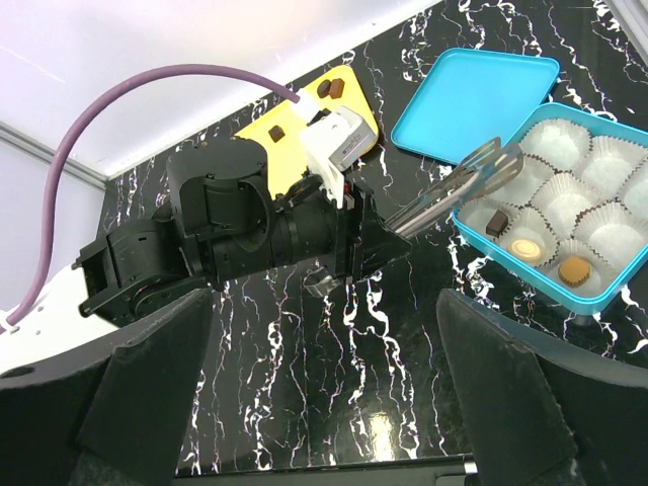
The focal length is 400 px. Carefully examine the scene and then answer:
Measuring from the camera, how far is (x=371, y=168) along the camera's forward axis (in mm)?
632

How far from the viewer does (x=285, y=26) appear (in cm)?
74.3

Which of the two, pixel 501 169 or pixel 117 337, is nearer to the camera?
pixel 117 337

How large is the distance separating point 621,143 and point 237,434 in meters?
0.615

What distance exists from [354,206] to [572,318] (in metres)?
0.276

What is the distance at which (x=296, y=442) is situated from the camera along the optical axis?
0.526 metres

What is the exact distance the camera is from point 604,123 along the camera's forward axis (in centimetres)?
43.1

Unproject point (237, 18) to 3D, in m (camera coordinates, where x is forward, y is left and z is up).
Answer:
(0.721, 0.166, 0.419)

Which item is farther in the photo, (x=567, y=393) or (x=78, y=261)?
(x=78, y=261)

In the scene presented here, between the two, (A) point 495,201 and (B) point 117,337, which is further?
(A) point 495,201

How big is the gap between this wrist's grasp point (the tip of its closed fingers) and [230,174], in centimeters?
15.4

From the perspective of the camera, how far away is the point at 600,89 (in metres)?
0.497

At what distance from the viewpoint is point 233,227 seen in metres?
0.299

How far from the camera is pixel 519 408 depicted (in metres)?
0.086

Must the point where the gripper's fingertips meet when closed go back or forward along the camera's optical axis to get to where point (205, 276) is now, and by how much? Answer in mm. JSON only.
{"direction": "forward", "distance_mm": 157}

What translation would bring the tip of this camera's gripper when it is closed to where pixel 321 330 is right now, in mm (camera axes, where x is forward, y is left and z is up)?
(419, 8, -100)

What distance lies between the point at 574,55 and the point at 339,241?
452 millimetres

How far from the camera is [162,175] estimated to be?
3.038 feet

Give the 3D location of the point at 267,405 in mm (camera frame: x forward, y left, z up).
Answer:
(567, 87, -227)

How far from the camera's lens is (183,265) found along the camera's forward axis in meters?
0.309

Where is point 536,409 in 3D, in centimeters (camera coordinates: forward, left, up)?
(7.9, -4.2, -3.3)

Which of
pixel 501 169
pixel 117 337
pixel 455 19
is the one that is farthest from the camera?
pixel 455 19

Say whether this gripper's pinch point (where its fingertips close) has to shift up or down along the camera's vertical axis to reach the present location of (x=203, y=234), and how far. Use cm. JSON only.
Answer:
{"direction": "up", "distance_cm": 2.9}

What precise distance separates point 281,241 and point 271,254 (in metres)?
0.014

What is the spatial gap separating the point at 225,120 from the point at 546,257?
713 mm

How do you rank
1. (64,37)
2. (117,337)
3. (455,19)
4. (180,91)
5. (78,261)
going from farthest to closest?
1. (180,91)
2. (64,37)
3. (455,19)
4. (78,261)
5. (117,337)

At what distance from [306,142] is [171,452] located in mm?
254
